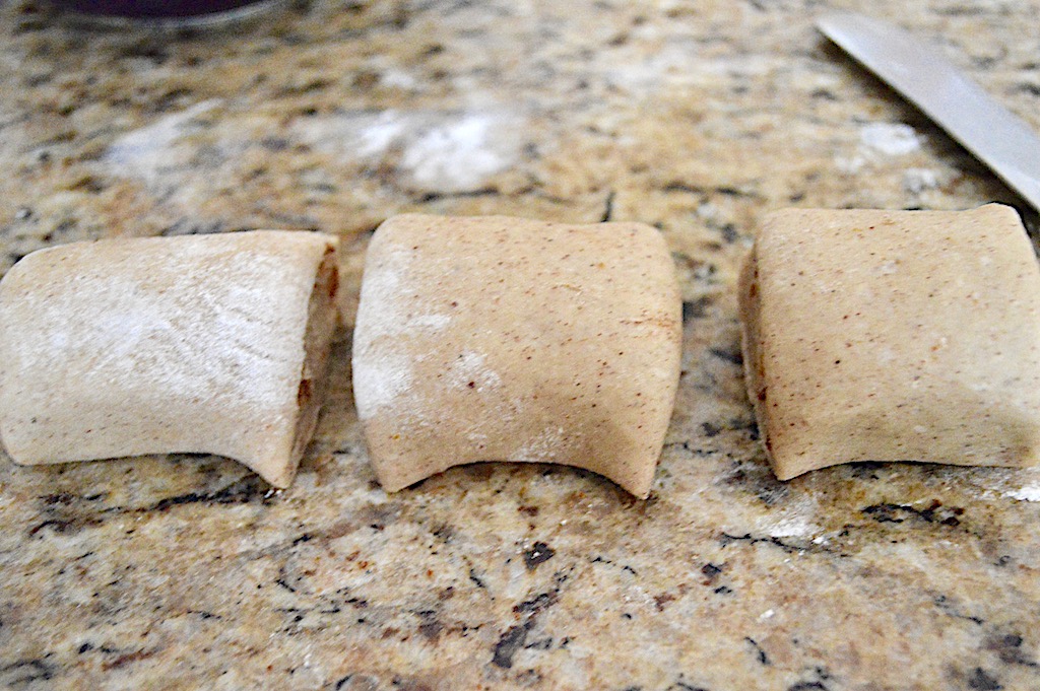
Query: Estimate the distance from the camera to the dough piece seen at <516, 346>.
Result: 24.3 centimetres
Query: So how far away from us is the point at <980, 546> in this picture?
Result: 24.3 centimetres
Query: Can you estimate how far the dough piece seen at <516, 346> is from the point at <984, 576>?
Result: 9.4 centimetres
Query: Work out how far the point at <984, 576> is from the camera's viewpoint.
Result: 23.9 centimetres
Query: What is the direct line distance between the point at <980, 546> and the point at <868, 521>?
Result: 2.0 centimetres
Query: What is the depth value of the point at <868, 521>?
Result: 24.8 centimetres
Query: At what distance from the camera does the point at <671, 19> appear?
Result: 34.6 centimetres
